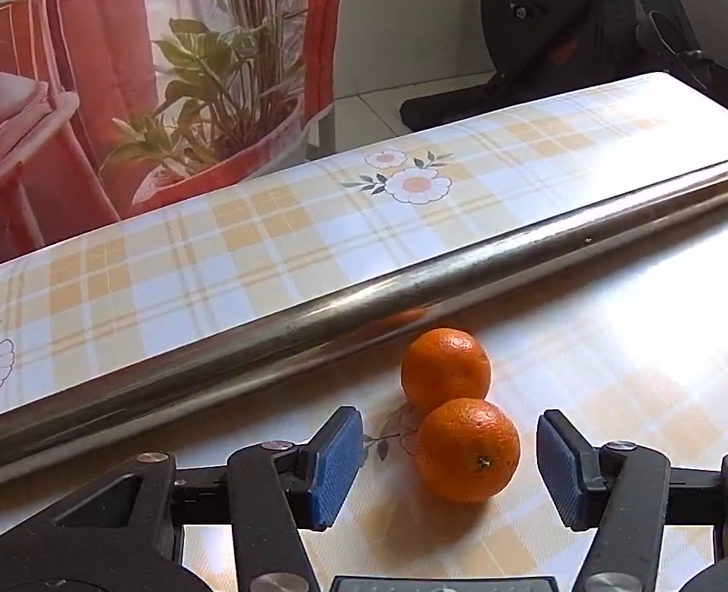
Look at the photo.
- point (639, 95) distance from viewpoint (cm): 43.9
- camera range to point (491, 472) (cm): 18.6
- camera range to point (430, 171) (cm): 35.0
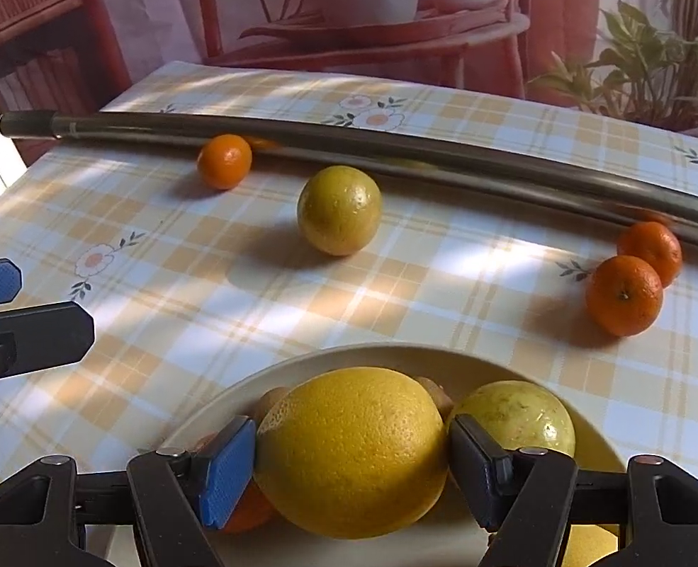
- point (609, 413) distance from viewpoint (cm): 20.8
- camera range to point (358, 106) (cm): 42.1
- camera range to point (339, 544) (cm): 18.4
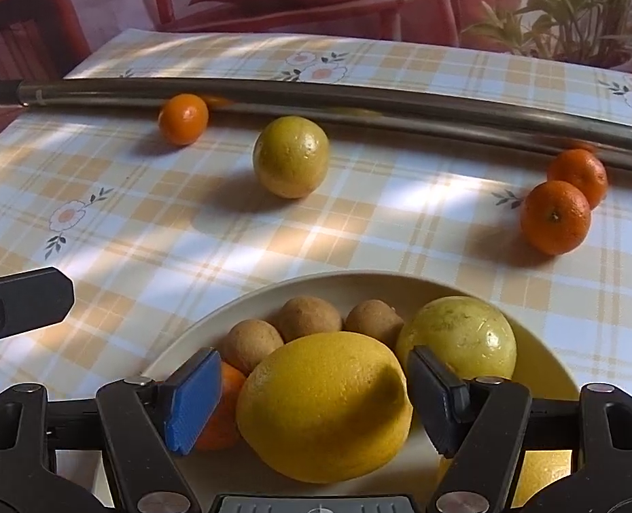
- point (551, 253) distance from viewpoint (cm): 24.3
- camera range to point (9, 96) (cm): 47.5
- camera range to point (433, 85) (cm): 37.3
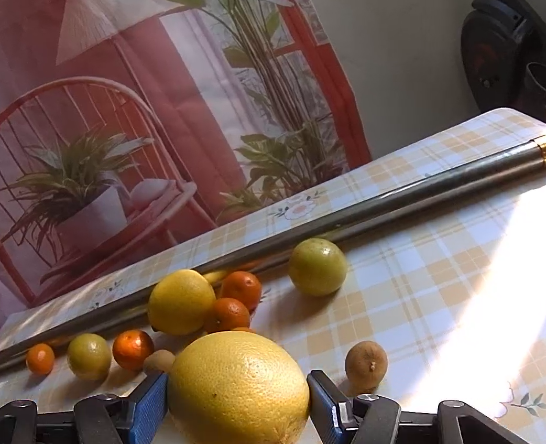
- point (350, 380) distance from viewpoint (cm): 22.5
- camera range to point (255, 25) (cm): 82.4
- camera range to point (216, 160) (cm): 85.0
